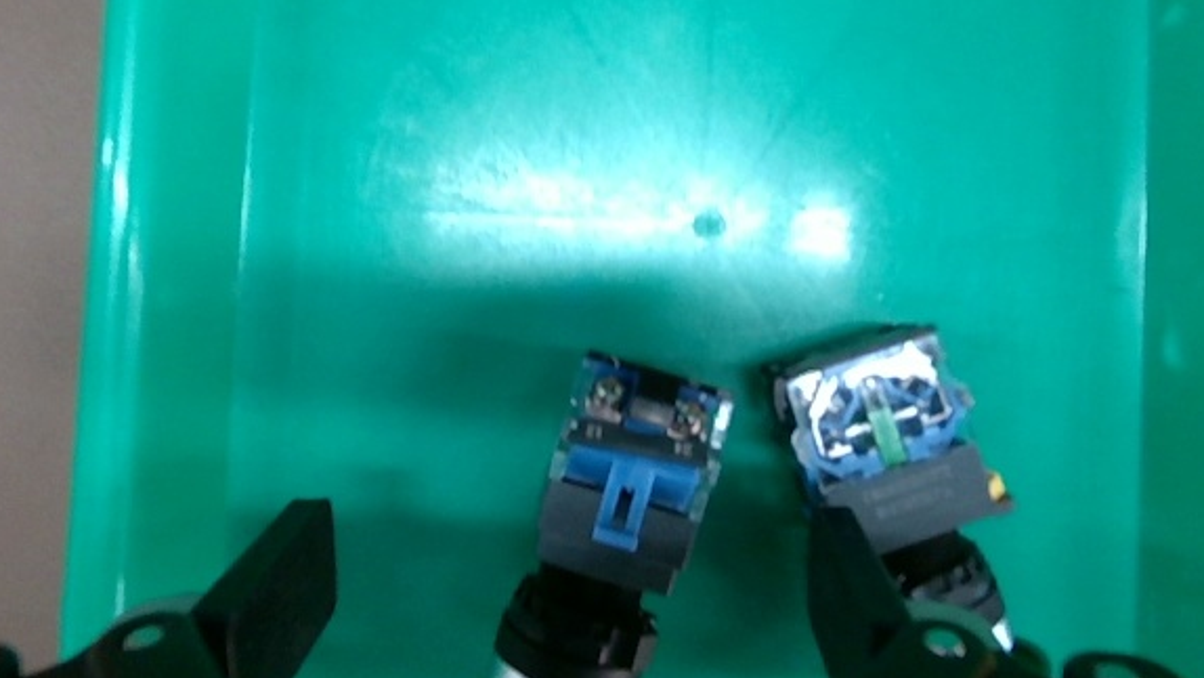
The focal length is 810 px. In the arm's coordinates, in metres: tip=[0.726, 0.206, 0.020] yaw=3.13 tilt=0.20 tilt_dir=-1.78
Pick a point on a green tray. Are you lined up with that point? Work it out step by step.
Green tray: pixel (680, 47)
Going straight down, the gripper lands at: (579, 525)
Gap right in the image: about 0.025 m
Gap up in the image: about 0.104 m
Image right, in the arm's axes = (cos(yaw), sin(yaw)) = (cos(3.13), sin(3.13)) = (-1.000, 0.012)
Image up, in the arm's axes = (-sin(yaw), cos(yaw)) = (-0.012, -1.000)
Move = gap right * image right + gap up * image up = 0.025 * (-1.000, 0.012) + 0.104 * (-0.012, -1.000) = (-0.026, -0.104) m
Target = tip + move = (0.726, 0.206) + (-0.026, -0.104) = (0.700, 0.102) m
Distance to move = sqrt((-0.026)^2 + (-0.104)^2) = 0.107 m
Lined up (within 0.02 m)? 0.107 >= 0.02, so no
